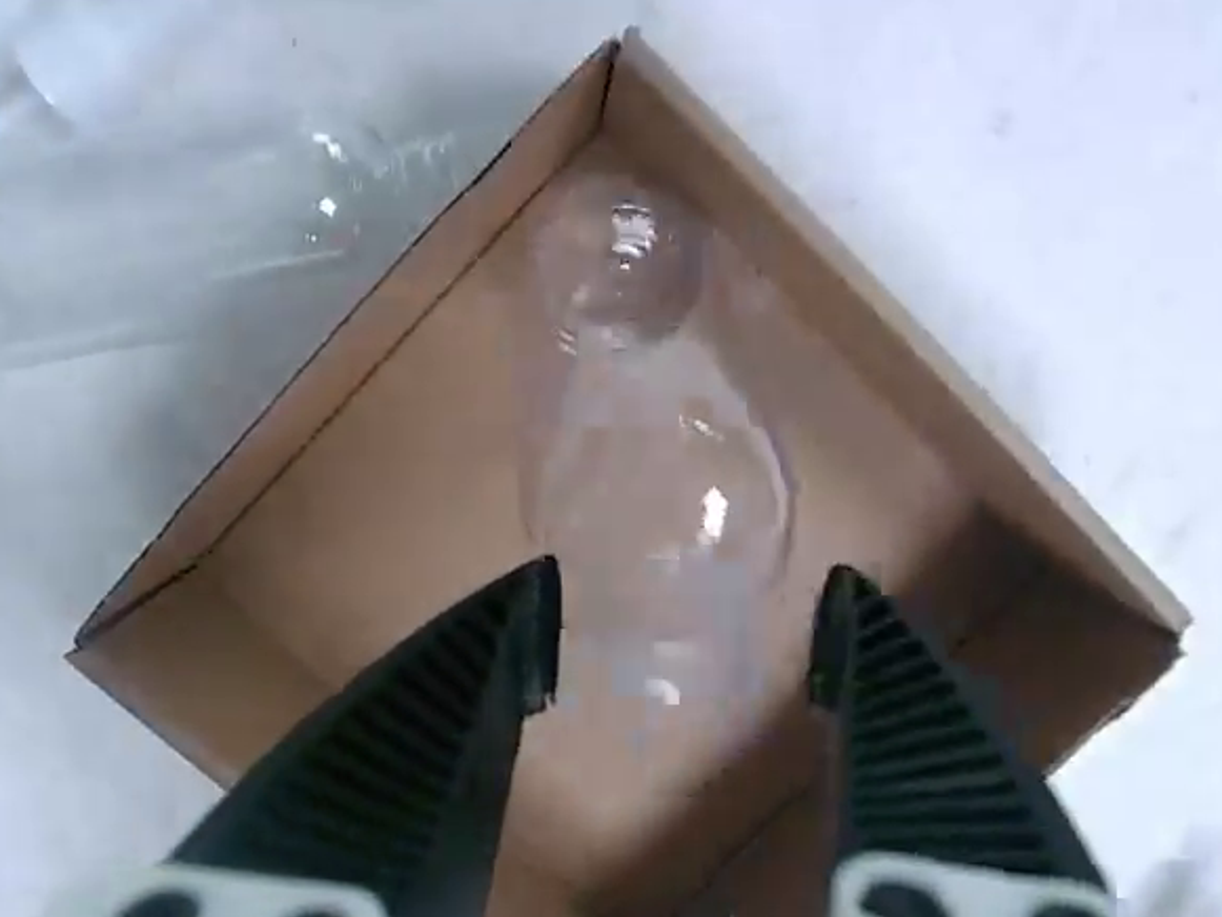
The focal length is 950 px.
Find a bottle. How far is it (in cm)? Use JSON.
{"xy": [657, 484], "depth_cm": 22.9}
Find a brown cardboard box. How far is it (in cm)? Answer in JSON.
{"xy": [362, 510], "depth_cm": 22.7}
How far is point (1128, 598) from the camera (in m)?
0.204
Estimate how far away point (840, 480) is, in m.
0.231
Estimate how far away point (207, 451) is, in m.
0.223
